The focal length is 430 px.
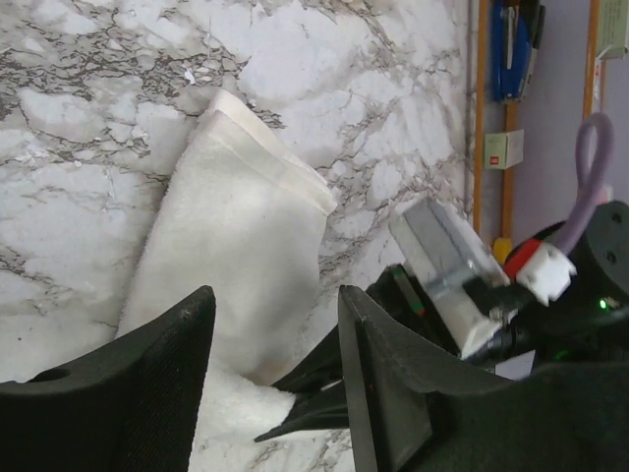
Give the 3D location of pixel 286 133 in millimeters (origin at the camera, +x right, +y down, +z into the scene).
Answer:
(-23, -82, 340)

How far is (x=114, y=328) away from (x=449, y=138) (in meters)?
0.519

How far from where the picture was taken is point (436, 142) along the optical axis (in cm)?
57.8

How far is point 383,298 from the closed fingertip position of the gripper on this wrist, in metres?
0.093

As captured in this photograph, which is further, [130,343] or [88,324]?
[88,324]

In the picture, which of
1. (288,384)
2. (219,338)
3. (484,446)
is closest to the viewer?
(484,446)

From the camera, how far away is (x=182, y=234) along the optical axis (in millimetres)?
252

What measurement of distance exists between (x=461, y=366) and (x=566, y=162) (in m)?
0.790

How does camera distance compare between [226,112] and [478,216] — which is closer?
[226,112]

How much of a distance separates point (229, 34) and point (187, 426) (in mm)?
260

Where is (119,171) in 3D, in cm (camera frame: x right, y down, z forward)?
(-10.9, -3.6, 23.2)

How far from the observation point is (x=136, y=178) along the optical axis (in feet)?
0.788

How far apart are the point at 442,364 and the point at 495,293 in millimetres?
108

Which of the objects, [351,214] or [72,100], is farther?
[351,214]

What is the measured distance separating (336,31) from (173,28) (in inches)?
6.97

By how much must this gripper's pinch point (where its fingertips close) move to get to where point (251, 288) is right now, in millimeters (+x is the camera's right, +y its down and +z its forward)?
(-32, 17, 153)

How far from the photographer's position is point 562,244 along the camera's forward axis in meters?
0.196

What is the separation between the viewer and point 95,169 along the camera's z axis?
0.221 m

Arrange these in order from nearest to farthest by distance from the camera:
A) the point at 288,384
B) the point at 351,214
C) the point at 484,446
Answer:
the point at 484,446, the point at 288,384, the point at 351,214

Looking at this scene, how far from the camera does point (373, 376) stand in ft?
0.285

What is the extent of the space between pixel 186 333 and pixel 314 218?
0.246m

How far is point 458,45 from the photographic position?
24.28 inches

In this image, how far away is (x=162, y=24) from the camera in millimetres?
247

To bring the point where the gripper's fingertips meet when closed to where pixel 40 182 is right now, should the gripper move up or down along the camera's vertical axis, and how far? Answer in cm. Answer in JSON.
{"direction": "up", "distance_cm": 4.6}

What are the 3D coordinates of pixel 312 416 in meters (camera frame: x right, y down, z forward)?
(-0.002, 0.106, 0.249)

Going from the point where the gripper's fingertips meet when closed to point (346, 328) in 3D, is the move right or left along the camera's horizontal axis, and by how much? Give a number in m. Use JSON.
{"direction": "right", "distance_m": 0.023}

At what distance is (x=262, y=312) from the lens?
0.311 meters
